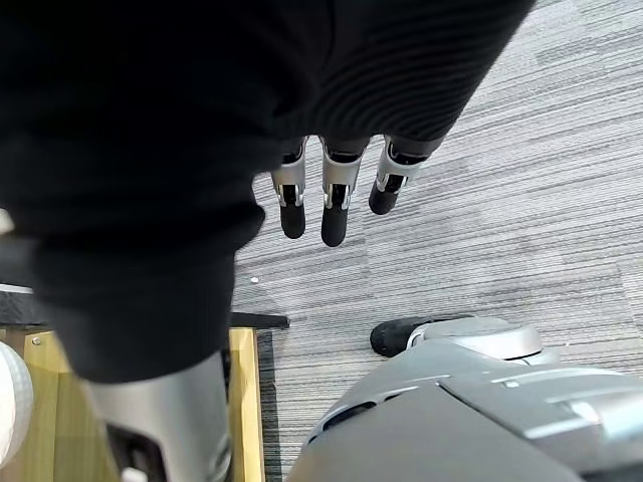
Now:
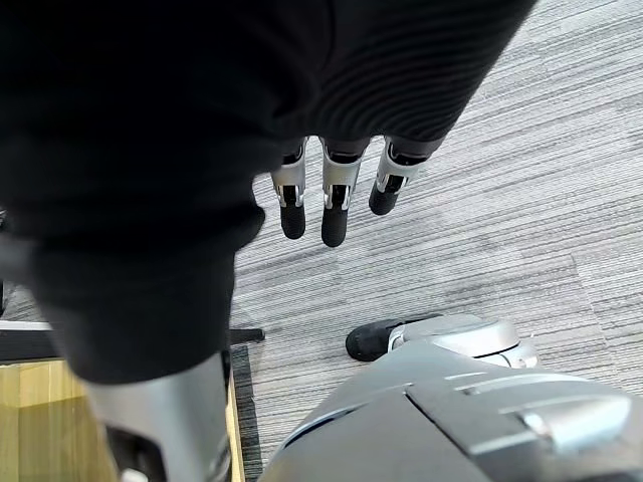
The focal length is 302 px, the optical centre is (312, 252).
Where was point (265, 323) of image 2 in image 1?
[291, 311]
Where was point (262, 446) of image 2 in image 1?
[281, 430]
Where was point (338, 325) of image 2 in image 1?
[363, 319]
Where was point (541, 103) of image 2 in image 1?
[595, 102]
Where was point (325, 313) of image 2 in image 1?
[351, 306]
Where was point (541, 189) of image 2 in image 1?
[589, 192]
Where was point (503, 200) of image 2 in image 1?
[548, 201]
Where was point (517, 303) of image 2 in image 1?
[554, 310]
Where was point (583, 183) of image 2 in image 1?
[635, 188]
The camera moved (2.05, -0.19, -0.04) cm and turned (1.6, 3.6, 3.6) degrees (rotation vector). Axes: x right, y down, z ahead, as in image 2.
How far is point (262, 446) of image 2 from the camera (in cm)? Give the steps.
Same point in image 1: (281, 430)
Lens distortion: small
With the camera's turn undone = (281, 430) rotated by (-1.6, -3.6, -3.6) degrees = (273, 445)
Shift in x = 273 - 262 = 11 px
Pixels from centre = 273 - 312 = -39 px
Depth = (focal length · move right - pixels from centre · move ahead) / shift = (302 · 2.05 - (-39) · (-0.04)) / 11 = (619.1 - 1.56) / 11 = 617.54 / 11 = 56.1 cm
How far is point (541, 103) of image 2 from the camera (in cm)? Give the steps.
Same point in image 1: (595, 102)
Lens distortion: small
With the camera's turn undone = (595, 102) rotated by (-1.6, -3.6, -3.6) degrees = (549, 104)
Shift in x = 549 - 541 = 8 px, too small to triangulate
Estimated depth ≈ 52.3 cm
